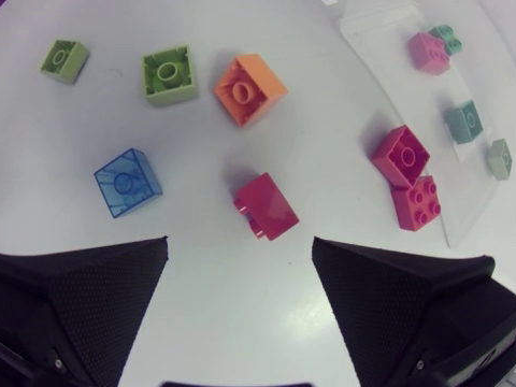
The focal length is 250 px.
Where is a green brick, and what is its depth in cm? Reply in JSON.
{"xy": [170, 74], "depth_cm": 14.5}
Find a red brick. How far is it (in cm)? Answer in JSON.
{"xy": [267, 204], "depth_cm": 12.5}
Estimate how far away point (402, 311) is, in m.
0.045
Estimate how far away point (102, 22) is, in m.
0.158
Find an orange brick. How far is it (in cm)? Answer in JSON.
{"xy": [249, 90], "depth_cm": 13.1}
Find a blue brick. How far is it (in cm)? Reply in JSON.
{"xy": [128, 182], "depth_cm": 13.4}
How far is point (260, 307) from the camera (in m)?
0.154
